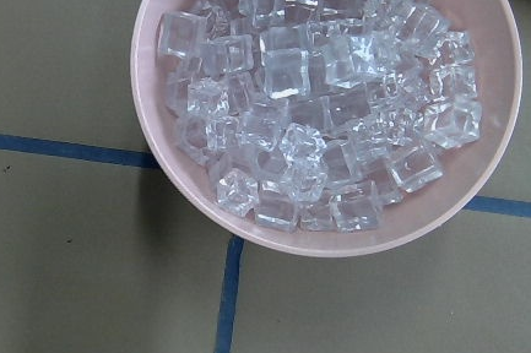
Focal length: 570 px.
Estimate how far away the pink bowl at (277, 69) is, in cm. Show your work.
True span ≈ 20.5 cm
Opposite edges: (131, 69), (520, 69)
Span in pixels = 520 - 131 = 389 px
Depth = focal length · true span / span in pixels = 570 · 20.5 / 389 = 30.0 cm
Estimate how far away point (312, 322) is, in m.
0.37
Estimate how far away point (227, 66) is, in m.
0.33
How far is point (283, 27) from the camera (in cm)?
32.9
